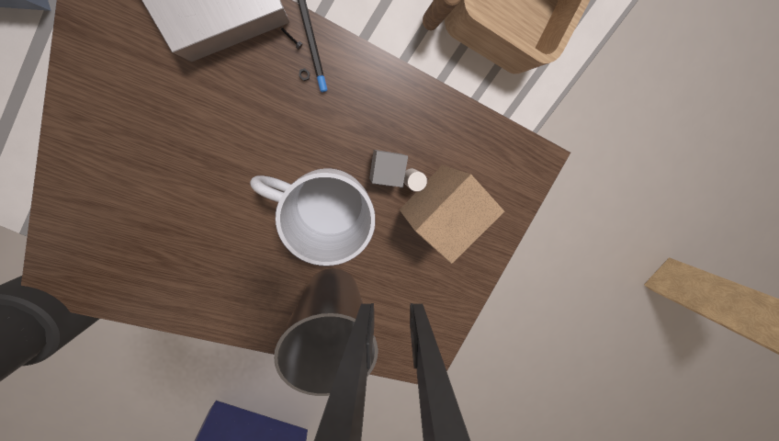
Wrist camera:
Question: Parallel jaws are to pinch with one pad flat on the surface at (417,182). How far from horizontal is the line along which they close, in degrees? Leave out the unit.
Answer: 90

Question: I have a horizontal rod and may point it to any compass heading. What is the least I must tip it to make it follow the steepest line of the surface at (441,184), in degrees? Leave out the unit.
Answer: 90

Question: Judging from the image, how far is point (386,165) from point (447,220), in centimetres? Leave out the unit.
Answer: 8

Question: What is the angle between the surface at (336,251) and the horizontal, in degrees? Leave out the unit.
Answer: 88

